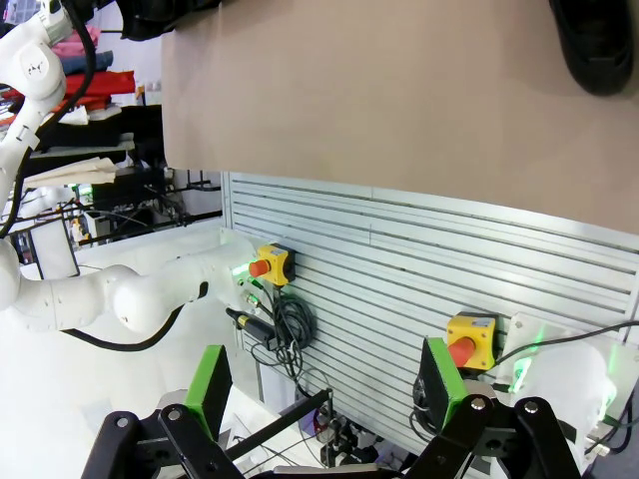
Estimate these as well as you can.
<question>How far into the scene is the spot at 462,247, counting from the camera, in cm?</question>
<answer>roughly 56.4 cm</answer>
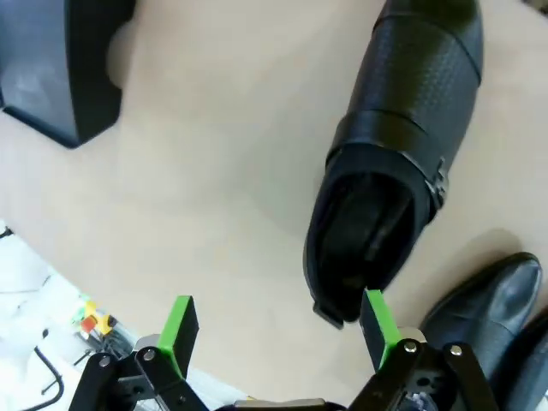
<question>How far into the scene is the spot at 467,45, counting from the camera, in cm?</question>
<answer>roughly 15.6 cm</answer>
